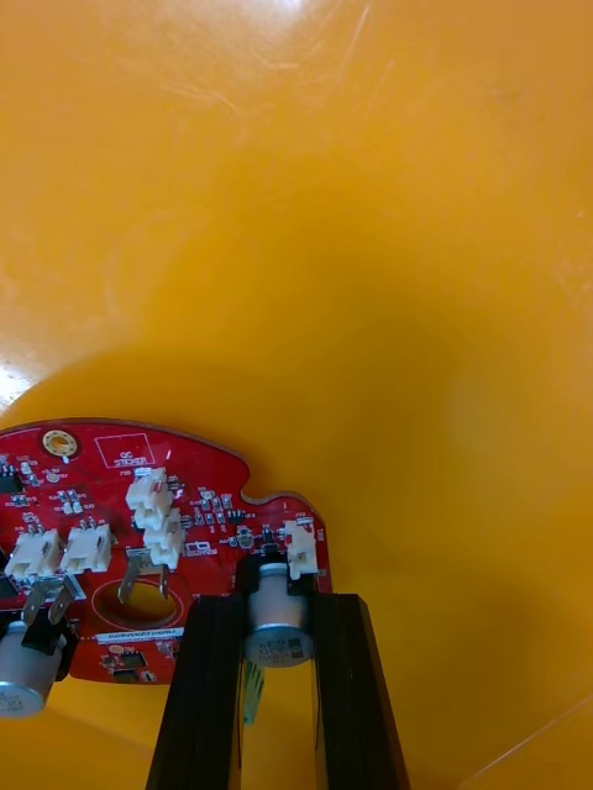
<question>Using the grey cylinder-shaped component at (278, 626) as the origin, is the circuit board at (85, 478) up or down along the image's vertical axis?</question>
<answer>Up</answer>
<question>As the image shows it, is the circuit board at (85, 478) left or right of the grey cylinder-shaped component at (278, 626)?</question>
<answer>Left</answer>
